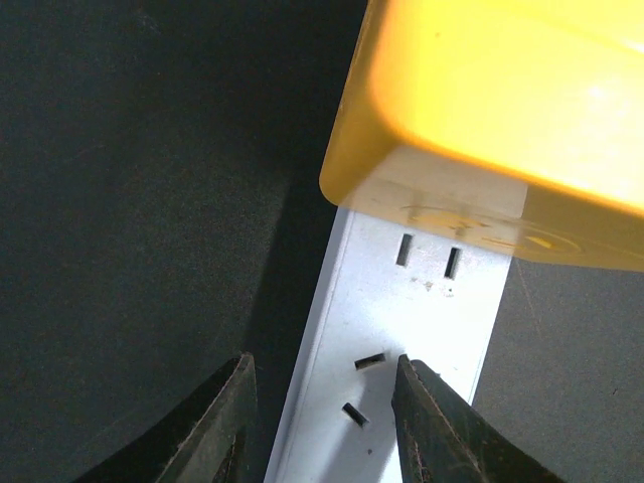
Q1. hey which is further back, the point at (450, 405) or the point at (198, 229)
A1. the point at (198, 229)

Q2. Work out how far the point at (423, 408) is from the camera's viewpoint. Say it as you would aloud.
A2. eight centimetres

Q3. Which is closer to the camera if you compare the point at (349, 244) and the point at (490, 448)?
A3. the point at (490, 448)

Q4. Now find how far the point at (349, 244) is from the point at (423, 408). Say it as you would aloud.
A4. four centimetres

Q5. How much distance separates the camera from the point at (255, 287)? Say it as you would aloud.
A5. twelve centimetres

